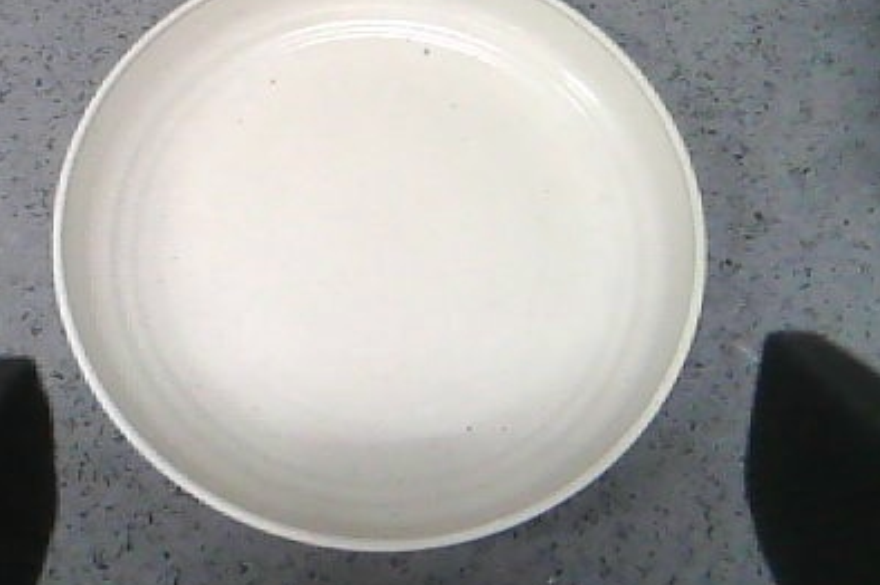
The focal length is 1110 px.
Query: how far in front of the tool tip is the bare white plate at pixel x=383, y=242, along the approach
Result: Roughly 21 cm
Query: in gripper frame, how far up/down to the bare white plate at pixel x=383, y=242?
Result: Down: 8 cm
